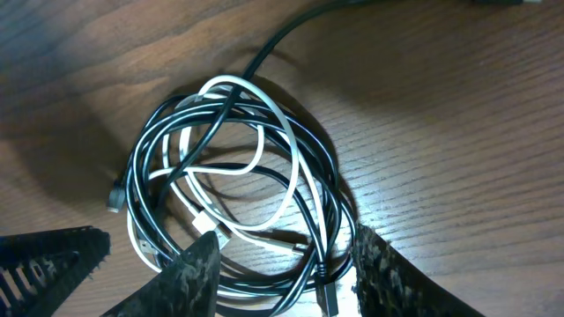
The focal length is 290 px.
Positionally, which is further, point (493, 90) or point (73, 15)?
point (73, 15)

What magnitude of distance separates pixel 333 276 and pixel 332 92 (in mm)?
108

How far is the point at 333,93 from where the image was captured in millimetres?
152

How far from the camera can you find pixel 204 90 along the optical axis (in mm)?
163

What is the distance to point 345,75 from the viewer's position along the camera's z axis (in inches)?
5.84

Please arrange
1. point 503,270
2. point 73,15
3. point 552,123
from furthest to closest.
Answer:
point 73,15
point 503,270
point 552,123

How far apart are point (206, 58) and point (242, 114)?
0.132 ft

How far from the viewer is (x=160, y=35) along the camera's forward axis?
6.61 inches

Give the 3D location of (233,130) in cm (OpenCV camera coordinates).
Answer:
(-2.7, -1.6, 17.1)

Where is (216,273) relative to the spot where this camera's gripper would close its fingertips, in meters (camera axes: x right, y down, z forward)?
(-0.021, 0.004, 0.000)

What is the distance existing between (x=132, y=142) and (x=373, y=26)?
162mm

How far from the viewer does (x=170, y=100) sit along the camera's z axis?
172mm

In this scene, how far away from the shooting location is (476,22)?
12.9cm

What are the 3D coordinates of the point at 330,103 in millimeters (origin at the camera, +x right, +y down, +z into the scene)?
(28, -29, 153)

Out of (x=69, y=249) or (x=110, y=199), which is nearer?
(x=69, y=249)

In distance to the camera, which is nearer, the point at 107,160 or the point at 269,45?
the point at 269,45

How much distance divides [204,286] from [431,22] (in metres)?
0.147

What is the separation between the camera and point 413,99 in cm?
14.3

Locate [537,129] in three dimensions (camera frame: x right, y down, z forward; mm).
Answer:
(121, -13, 133)

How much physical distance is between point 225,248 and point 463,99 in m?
0.164

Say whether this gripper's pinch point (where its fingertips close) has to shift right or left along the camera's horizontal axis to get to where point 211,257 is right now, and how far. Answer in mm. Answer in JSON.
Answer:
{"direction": "left", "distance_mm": 21}

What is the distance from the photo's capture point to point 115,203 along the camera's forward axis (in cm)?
19.6

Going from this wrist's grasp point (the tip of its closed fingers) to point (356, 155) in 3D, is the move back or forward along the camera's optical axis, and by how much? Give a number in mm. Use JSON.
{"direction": "forward", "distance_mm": 62}

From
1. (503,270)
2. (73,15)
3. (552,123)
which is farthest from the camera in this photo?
(73,15)

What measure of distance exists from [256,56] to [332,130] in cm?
5.8

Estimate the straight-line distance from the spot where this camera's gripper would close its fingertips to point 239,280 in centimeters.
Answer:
11.4

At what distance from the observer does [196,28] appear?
6.36 inches
